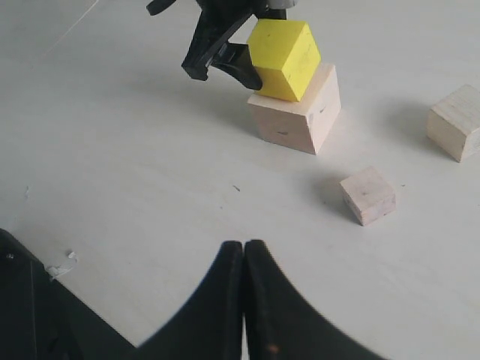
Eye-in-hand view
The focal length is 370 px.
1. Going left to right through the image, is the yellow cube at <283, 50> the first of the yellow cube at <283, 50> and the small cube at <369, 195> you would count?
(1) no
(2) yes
(2)
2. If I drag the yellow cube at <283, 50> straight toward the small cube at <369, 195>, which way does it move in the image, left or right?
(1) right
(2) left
(1)
